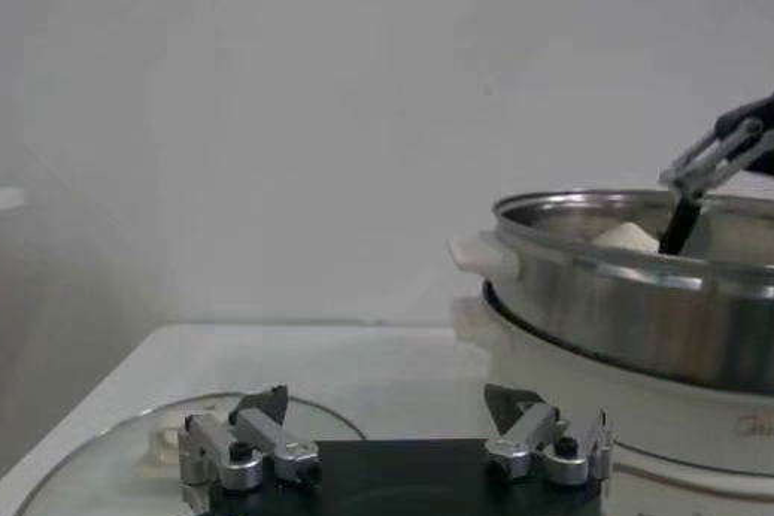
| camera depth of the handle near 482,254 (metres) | 0.360 |
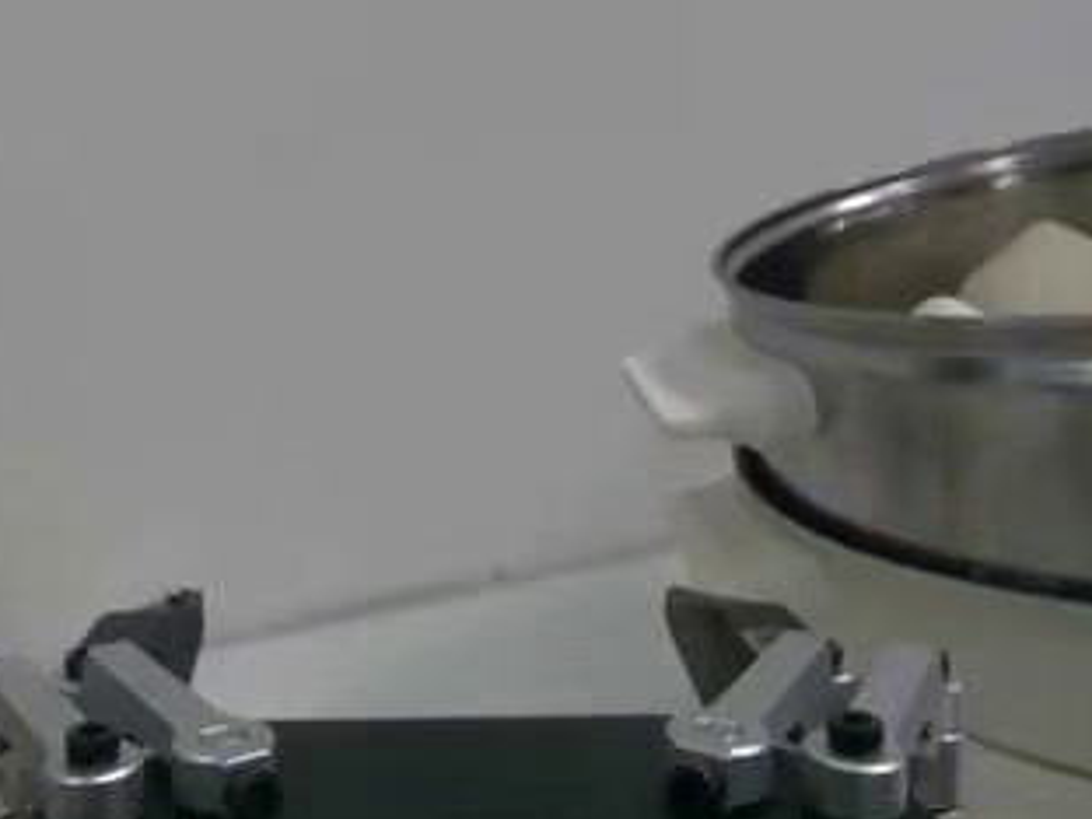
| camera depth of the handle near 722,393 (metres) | 0.346 |
